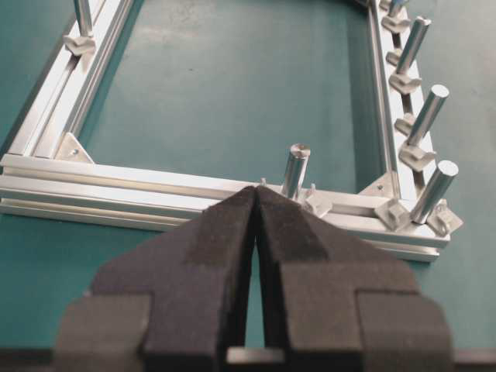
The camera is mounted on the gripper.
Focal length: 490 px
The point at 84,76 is 0.03 m above the work surface.
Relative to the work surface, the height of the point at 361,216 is 0.02 m.
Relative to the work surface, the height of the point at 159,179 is 0.03 m.
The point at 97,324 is 0.24 m above the work surface.
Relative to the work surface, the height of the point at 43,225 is 0.00 m.
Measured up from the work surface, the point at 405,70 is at 0.04 m.
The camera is 0.30 m above the work surface.
